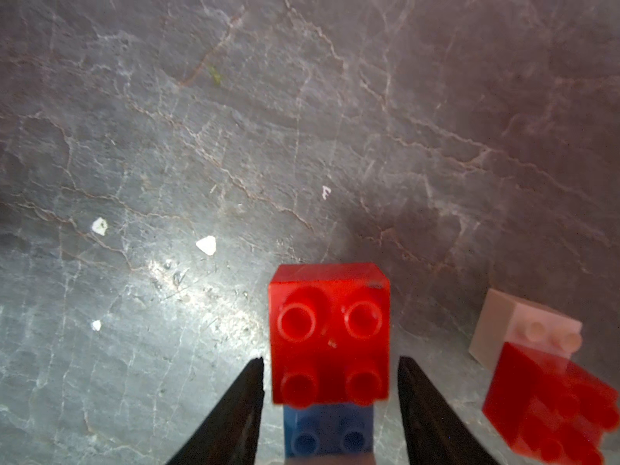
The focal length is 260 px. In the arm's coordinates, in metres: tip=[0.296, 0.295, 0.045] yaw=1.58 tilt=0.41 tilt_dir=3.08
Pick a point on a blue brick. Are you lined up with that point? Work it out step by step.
Blue brick: at (329, 431)
Spot straight below the gripper: (327, 335)
Offset right in the picture ≈ 0.000 m
Offset up in the picture ≈ -0.013 m
Picture right, in the arm's axes = (cos(yaw), sin(yaw)) = (cos(1.58), sin(1.58)) = (-0.009, 1.000)
Picture up, in the arm's axes = (-sin(yaw), cos(yaw)) = (-1.000, -0.009)
Move = offset right × picture right + offset up × picture up = 0.000 × (-0.009, 1.000) + (-0.013) × (-1.000, -0.009) = (0.013, 0.000) m
Goal = tip + move = (0.296, 0.295) + (0.013, 0.000) = (0.309, 0.295) m
Length of the move = √(0.013² + 0.000²) = 0.013 m
Lined up (within 0.02 m)? 0.013 < 0.02, so yes
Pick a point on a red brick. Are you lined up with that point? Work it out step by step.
Red brick: at (329, 334)
Spot straight below the gripper: (327, 335)
Offset right in the picture ≈ -0.001 m
Offset up in the picture ≈ 0.027 m
Picture right, in the arm's axes = (cos(yaw), sin(yaw)) = (cos(1.58), sin(1.58)) = (-0.009, 1.000)
Picture up, in the arm's axes = (-sin(yaw), cos(yaw)) = (-1.000, -0.009)
Move = offset right × picture right + offset up × picture up = -0.001 × (-0.009, 1.000) + 0.027 × (-1.000, -0.009) = (-0.027, -0.001) m
Goal = tip + move = (0.296, 0.295) + (-0.027, -0.001) = (0.269, 0.294) m
Length of the move = √((-0.027)² + (-0.001)²) = 0.027 m
Lined up (within 0.02 m)? 0.027 ≥ 0.02, so no
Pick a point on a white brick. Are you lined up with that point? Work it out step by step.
White brick: at (519, 322)
Spot straight below the gripper: (327, 335)
Offset right in the picture ≈ 0.081 m
Offset up in the picture ≈ 0.013 m
Picture right, in the arm's axes = (cos(yaw), sin(yaw)) = (cos(1.58), sin(1.58)) = (-0.009, 1.000)
Picture up, in the arm's axes = (-sin(yaw), cos(yaw)) = (-1.000, -0.009)
Move = offset right × picture right + offset up × picture up = 0.081 × (-0.009, 1.000) + 0.013 × (-1.000, -0.009) = (-0.014, 0.081) m
Goal = tip + move = (0.296, 0.295) + (-0.014, 0.081) = (0.282, 0.376) m
Length of the move = √((-0.014)² + 0.081²) = 0.082 m
Lined up (within 0.02 m)? 0.082 ≥ 0.02, so no
